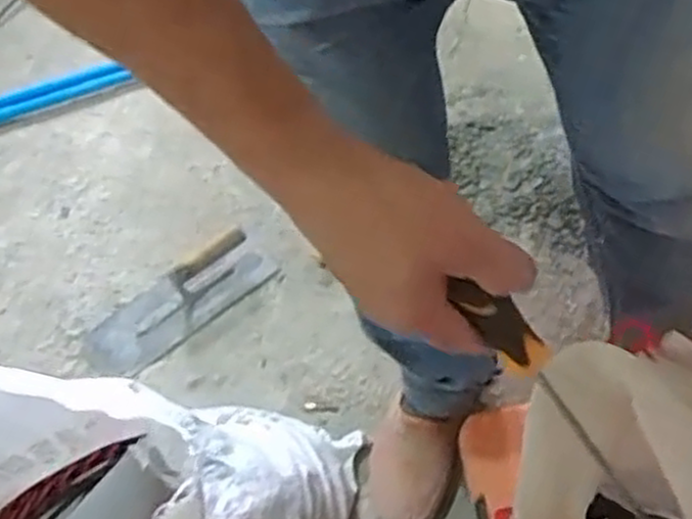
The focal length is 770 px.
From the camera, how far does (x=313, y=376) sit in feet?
3.408

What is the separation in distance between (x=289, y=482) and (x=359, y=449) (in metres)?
0.223

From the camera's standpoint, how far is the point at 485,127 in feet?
4.115

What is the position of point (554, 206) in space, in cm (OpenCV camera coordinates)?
(30.6, -7.7, 111.4)

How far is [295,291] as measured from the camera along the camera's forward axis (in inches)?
44.04

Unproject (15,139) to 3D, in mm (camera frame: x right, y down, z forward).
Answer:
(-573, -211, 1382)

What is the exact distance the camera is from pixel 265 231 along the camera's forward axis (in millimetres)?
1188

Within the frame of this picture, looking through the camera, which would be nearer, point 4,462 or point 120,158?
point 4,462

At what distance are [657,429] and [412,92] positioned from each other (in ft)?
0.957

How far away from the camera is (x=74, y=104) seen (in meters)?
1.413

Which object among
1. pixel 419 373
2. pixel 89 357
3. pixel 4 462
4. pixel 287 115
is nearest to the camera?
pixel 287 115

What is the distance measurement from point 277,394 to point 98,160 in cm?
55.9

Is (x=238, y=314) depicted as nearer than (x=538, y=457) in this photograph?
No

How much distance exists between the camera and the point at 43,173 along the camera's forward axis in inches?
52.31

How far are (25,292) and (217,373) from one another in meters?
0.345

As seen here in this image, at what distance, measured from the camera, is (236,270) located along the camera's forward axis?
116.1 centimetres

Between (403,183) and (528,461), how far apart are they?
0.759 ft

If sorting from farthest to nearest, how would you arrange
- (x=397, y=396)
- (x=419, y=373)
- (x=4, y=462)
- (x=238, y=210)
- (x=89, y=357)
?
(x=238, y=210) → (x=89, y=357) → (x=397, y=396) → (x=419, y=373) → (x=4, y=462)

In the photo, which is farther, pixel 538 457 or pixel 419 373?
pixel 419 373

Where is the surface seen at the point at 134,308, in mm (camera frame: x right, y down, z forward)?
(-303, 69, 1145)

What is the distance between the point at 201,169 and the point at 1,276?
339 millimetres

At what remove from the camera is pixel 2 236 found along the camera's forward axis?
1.254 metres

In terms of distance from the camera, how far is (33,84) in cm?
142.5
